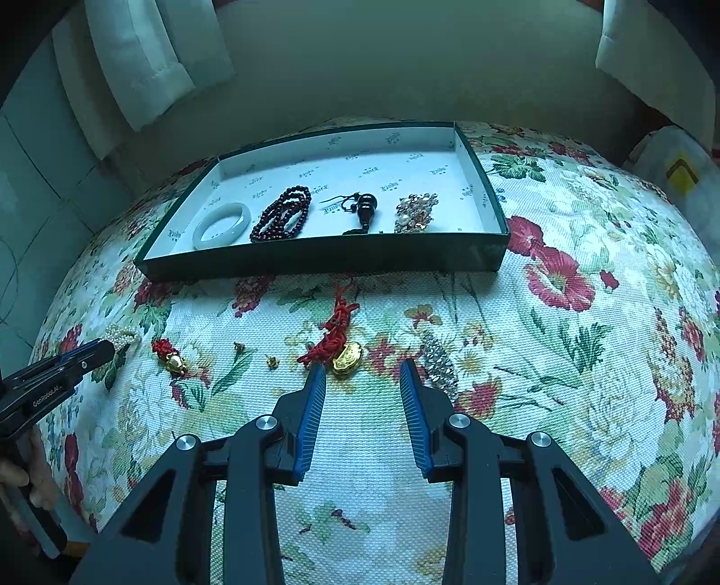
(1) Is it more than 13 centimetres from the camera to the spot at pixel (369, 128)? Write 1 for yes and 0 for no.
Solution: 1
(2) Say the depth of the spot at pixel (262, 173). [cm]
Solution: 32.5 centimetres
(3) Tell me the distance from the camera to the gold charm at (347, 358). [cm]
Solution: 15.4 centimetres
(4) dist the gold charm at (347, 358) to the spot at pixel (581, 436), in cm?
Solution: 14.9 centimetres
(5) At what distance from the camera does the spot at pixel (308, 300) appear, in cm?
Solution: 18.9 centimetres
